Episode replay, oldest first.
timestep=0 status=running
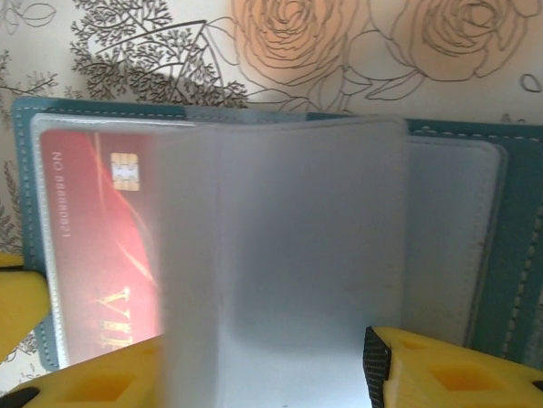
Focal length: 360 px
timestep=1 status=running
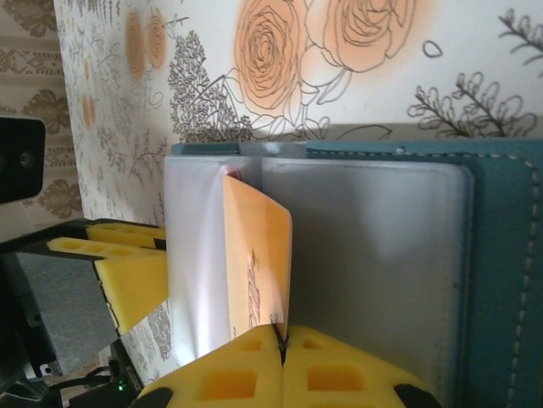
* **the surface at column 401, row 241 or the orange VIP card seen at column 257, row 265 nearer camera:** surface at column 401, row 241
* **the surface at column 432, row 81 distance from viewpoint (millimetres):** 72
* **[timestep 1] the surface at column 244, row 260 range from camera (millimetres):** 109
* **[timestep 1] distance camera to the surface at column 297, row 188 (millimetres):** 97
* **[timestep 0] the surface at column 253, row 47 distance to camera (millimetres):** 102
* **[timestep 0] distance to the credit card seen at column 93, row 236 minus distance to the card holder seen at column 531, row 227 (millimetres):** 34
